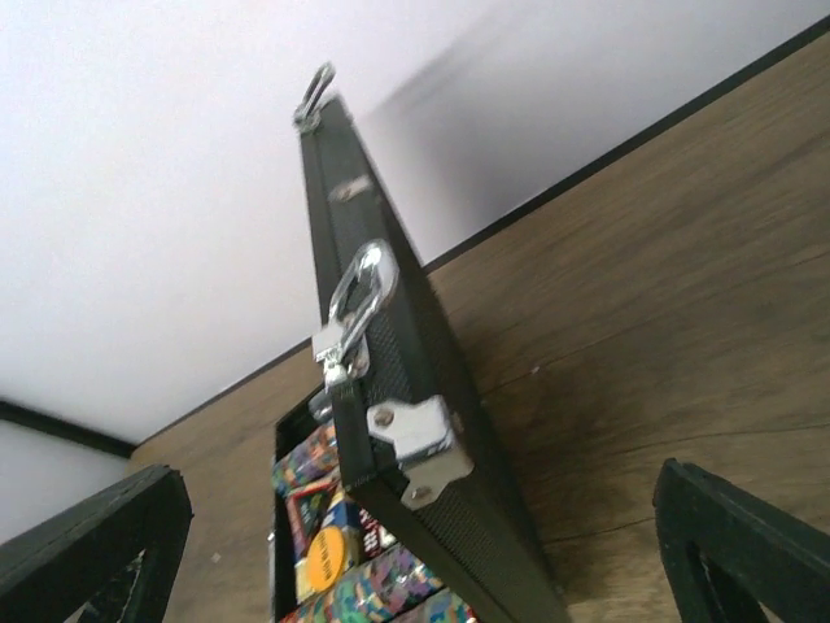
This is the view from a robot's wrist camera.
Robot, how far forward along the approach axis is the silver latch seen at (433, 460) from your fingertips in meters? Round it.
=> 0.03
